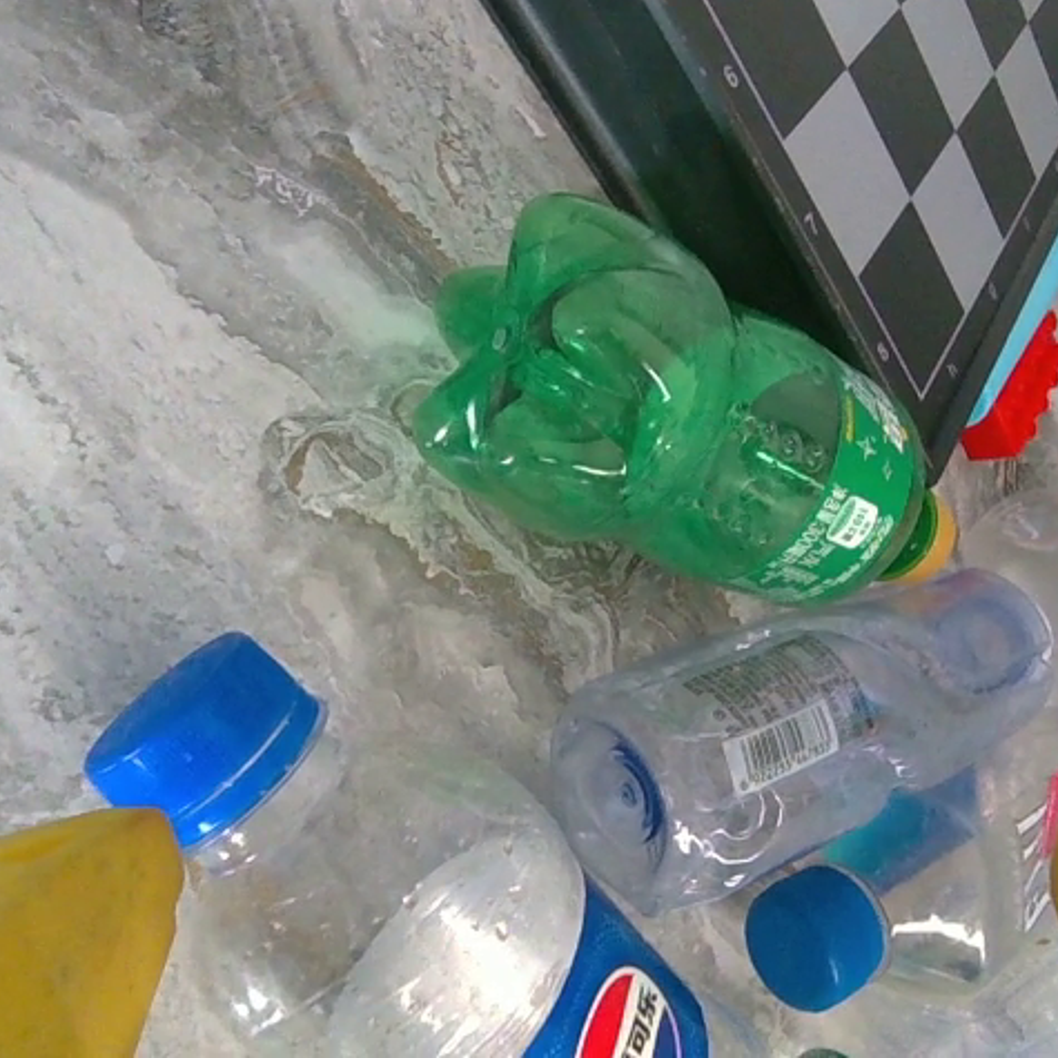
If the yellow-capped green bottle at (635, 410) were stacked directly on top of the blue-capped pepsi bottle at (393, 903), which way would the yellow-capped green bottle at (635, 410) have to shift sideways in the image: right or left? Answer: left
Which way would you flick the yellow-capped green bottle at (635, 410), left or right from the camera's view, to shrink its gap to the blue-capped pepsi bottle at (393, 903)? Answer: left
